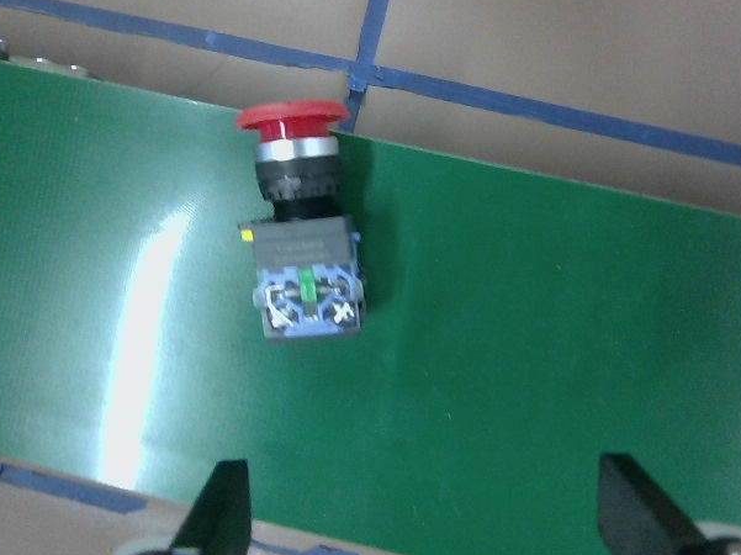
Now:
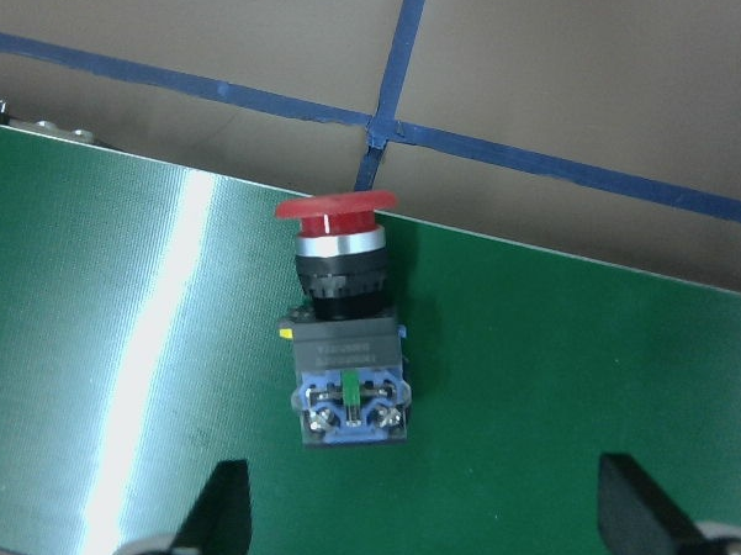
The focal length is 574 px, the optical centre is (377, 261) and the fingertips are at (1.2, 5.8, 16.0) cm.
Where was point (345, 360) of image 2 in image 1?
[302, 258]
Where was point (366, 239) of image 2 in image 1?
[319, 145]
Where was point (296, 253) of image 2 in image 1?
[256, 161]
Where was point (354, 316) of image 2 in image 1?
[309, 217]
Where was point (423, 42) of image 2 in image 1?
out of view
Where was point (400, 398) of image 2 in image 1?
[353, 294]
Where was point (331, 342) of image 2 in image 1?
[288, 241]
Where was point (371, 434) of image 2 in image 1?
[327, 328]
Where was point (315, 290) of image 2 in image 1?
[272, 193]
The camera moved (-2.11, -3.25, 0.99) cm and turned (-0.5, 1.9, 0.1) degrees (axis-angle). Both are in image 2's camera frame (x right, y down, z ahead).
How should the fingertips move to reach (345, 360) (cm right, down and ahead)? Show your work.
In image 1: (302, 258)
Lens distortion: small
With the camera's turn undone = (302, 258) rotated by (0.5, -1.9, -0.1) degrees = (283, 253)
Disparity in y = 253 - 360 = -107 px
Pixels from centre = 253 - 261 = -8 px
Depth = (focal length × move down - pixels from centre × move ahead) / disparity = (574 × (-3.25) - (-8) × 0.99) / (-107) = (-1865.5 - (-7.92)) / (-107) = -1857.58 / (-107) = 17.4 cm
Right of the camera = (x - centre x) × depth / focal length = (345 - 377) × 17.4 / 574 = -1.0 cm
Down from the camera = (y - centre y) × depth / focal length = (360 - 261) × 17.4 / 574 = 3.0 cm
From the fingertips = (right, down, depth) - fingertips = (-1.0, 3.0, 17.4) - (1.2, 5.8, 16.0) = (-2.2, -2.8, 1.4) cm
If I closed now, would that point be between the fingertips? no
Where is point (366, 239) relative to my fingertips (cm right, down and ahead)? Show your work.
In image 1: (319, 145)
Lens distortion: small
With the camera's turn undone = (319, 145) rotated by (0.5, -1.9, -0.1) degrees = (299, 139)
Disparity in y = 139 - 239 = -100 px
Pixels from centre = 139 - 261 = -122 px
Depth = (focal length × move down - pixels from centre × move ahead) / disparity = (574 × (-3.25) - (-122) × 0.99) / (-100) = (-1865.5 - (-120.78)) / (-100) = -1744.72 / (-100) = 17.4 cm
Right of the camera = (x - centre x) × depth / focal length = (366 - 377) × 17.4 / 574 = -0.3 cm
Down from the camera = (y - centre y) × depth / focal length = (239 - 261) × 17.4 / 574 = -0.7 cm
From the fingertips = (right, down, depth) - fingertips = (-0.3, -0.7, 17.4) - (1.2, 5.8, 16.0) = (-1.5, -6.5, 1.4) cm
If I closed now, would that point be between the fingertips? no
